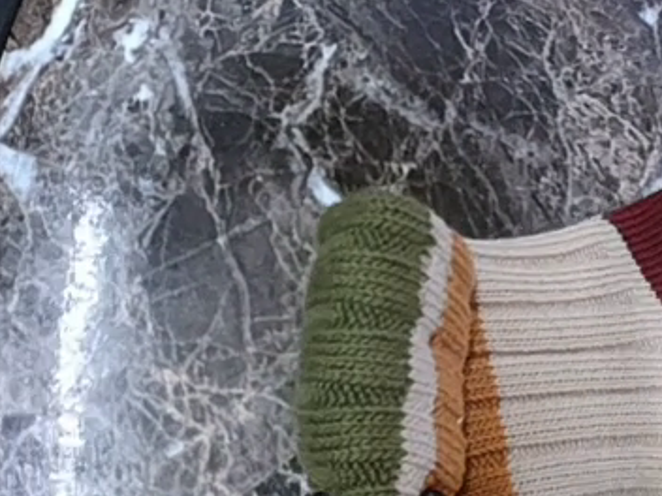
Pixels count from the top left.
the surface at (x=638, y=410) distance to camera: 11cm
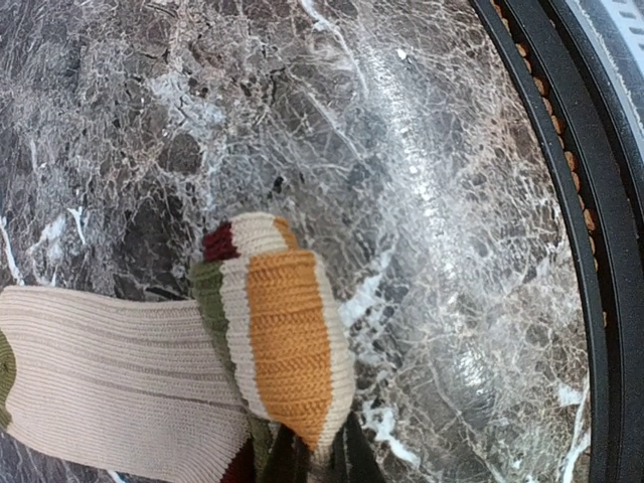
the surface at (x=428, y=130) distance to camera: 11cm
